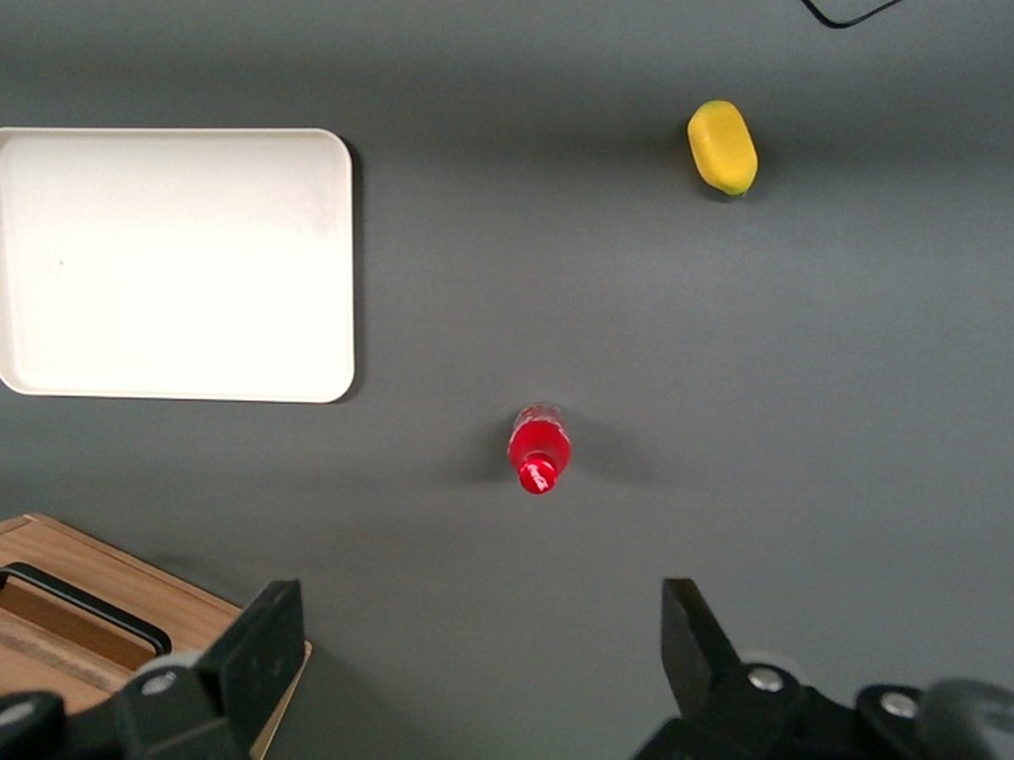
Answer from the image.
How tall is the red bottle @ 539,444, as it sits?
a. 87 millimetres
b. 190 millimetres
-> b
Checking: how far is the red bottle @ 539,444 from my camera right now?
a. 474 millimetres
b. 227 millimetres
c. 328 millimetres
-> a
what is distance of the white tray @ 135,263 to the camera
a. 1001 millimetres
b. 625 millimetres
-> b
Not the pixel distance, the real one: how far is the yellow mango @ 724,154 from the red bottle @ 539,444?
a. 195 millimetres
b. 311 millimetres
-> b
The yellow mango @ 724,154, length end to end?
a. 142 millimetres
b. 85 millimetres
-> b
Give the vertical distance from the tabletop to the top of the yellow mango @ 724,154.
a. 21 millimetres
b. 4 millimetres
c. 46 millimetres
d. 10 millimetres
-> c
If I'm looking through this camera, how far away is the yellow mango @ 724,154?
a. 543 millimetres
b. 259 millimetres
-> a
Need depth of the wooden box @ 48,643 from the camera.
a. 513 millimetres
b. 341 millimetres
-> a
